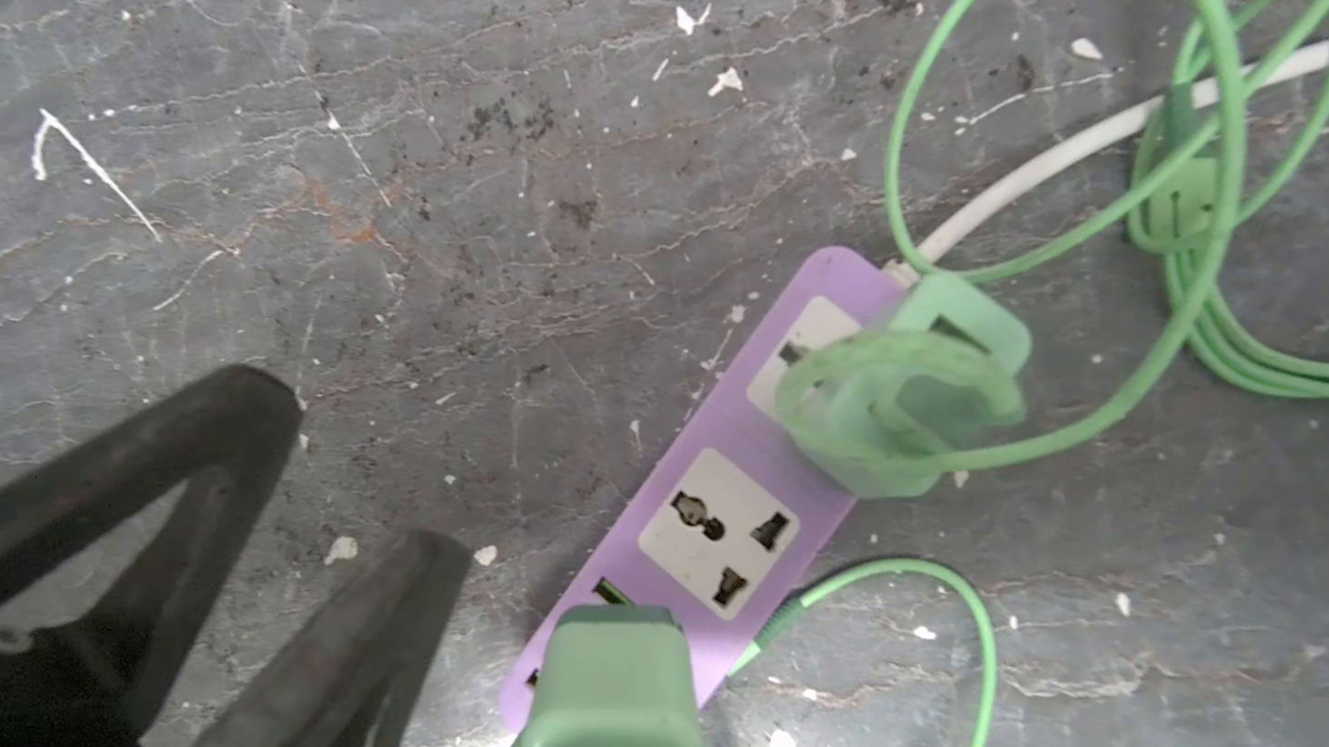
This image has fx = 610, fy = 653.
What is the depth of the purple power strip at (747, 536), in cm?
16.5
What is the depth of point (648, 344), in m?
0.205
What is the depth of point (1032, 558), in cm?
19.1
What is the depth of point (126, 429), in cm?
7.8
